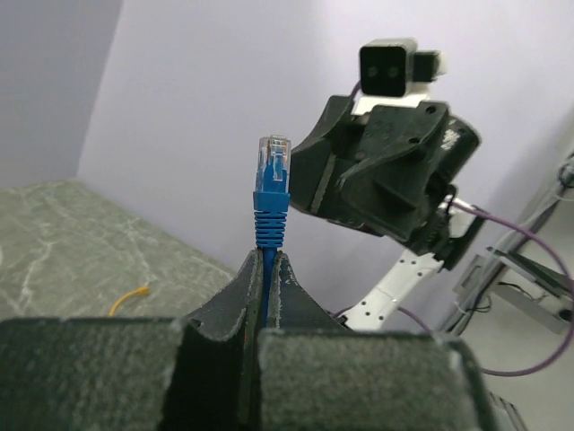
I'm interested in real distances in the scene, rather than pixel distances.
Between point (337, 105) and point (302, 417), what's the distance? Reply in plain English. They're about 279mm apart.
Would you say point (56, 256) lies more than 300mm from where the camera is? yes
In three-dimensional space, how far apart are point (56, 256) and point (167, 305)? Reply in plain English. The distance is about 216mm.
For this image, determine the depth of point (302, 417). Reply in plain English. Somewhere near 28mm.
Tell me how far it is between point (549, 191) and point (557, 410). Reply in plain English. Approximately 455mm.
What is the distance between the camera and point (483, 317)? Reply in plain English. It's about 834mm away.
Where along the depth axis is point (549, 191), counting from the camera? Reply in plain English. It's roughly 679mm from the lens.
